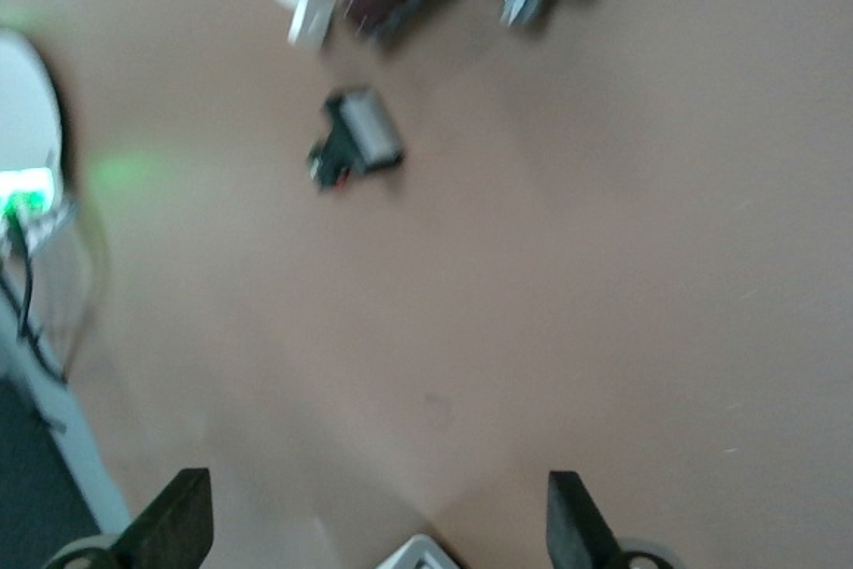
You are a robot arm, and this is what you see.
(1) The black switch at <352, 140> - right of the hand or not?
Solution: No.
(2) Estimate the vertical offset, in the gripper frame, from the end-effector axis to the black switch at <352, 140>. (Unit: inches) Leave out the unit. Positive means up.
Solution: +5.1
(3) how far in front of the tool tip is the black switch at <352, 140>, along the approach
(Unit: inches) Leave out the unit.
Solution: 6.9
